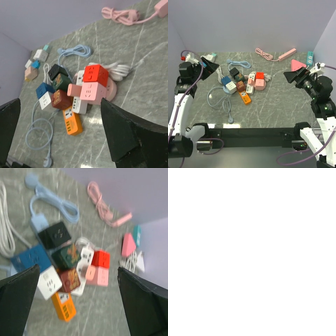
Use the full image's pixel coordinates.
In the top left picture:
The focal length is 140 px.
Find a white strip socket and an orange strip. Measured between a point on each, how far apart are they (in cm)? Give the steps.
White strip socket: pixel (80, 105), depth ≈ 49.1 cm
Orange strip: pixel (72, 121), depth ≈ 51.3 cm
Offset across the image ≈ 7.0 cm
Depth offset = 51.3 - 49.1 = 2.2 cm
Straight-line distance = sqrt(offset across the image^2 + depth offset^2) = sqrt(7.0^2 + 2.2^2) = 7.3 cm
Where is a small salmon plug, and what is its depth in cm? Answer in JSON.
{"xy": [74, 89], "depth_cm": 48.1}
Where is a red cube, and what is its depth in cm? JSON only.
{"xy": [95, 74], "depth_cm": 43.9}
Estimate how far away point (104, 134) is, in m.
0.45
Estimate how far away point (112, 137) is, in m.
0.11
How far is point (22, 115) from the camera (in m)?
0.81
